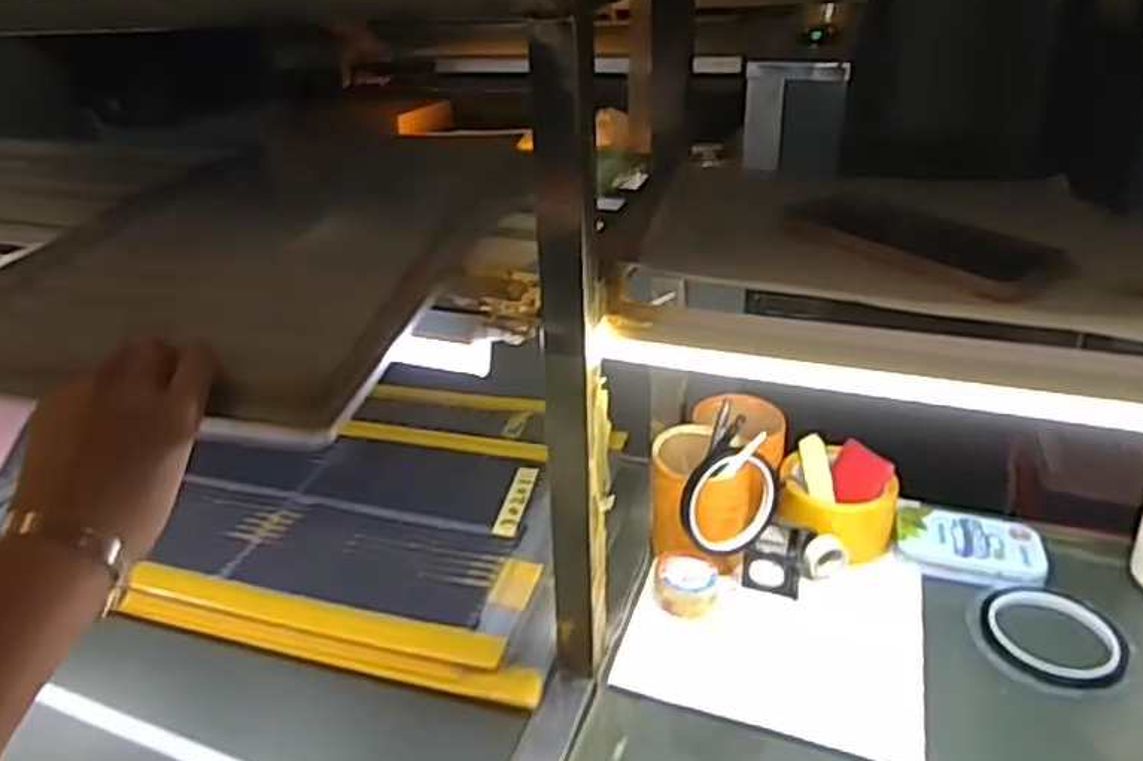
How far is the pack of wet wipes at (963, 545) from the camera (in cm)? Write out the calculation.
Edge pixels: (896, 535), (1049, 563)
Real size across the line of sight ~ 13.2 cm
Apparent size = sqrt((1049 - 896)**2 + (563 - 535)**2) = 156 px
Focal length ~ 860 px
Distance from the camera = focal length * real size / apparent size = 860 * 13.2 / 156 = 72.8 cm
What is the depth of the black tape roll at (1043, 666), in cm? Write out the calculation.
Edge pixels: (980, 606), (1126, 669)
Real size across the line of sight ~ 11.9 cm
Apparent size = sqrt((1126 - 980)**2 + (669 - 606)**2) = 159 px
Distance from the camera = focal length * real size / apparent size = 860 * 11.9 / 159 = 64.4 cm
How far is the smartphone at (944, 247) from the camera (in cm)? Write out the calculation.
Edge pixels: (789, 209), (1052, 281)
Real size across the line of sight ~ 17.1 cm
Apparent size = sqrt((1052 - 789)**2 + (281 - 209)**2) = 273 px
Distance from the camera = focal length * real size / apparent size = 860 * 17.1 / 273 = 53.9 cm
